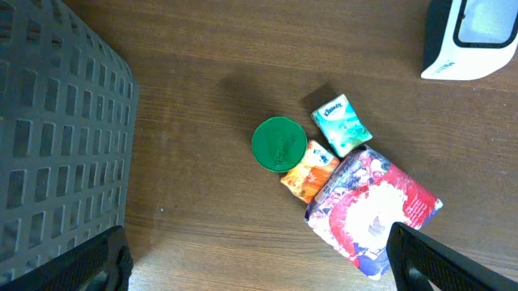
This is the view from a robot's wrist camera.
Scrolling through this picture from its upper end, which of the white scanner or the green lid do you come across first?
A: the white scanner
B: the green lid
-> A
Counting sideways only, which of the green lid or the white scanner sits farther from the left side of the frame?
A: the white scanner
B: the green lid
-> A
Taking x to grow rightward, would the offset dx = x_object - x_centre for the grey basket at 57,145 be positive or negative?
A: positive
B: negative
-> B
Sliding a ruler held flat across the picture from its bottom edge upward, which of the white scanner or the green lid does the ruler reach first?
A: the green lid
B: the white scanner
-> A
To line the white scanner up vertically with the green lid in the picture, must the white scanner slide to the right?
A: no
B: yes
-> A
